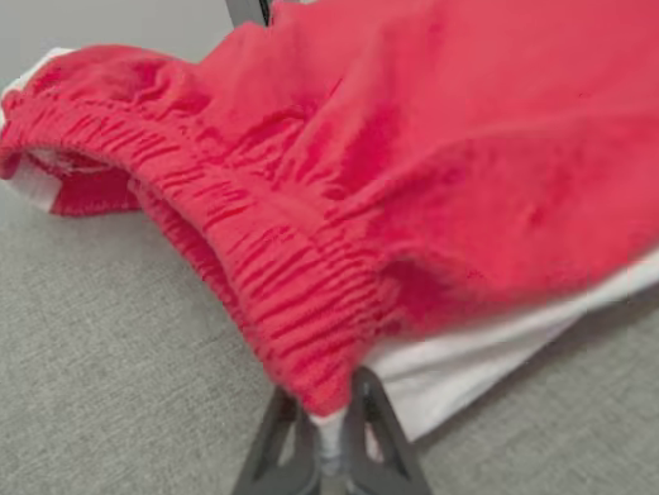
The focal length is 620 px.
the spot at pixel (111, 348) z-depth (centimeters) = 16.3
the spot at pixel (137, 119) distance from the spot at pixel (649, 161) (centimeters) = 12.8
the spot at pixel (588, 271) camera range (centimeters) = 13.1
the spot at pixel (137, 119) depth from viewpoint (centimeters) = 16.9
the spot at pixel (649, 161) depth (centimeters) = 15.0
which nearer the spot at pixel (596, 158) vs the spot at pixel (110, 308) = spot at pixel (596, 158)
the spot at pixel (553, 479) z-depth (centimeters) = 11.3
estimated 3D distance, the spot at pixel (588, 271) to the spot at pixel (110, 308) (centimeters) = 12.6
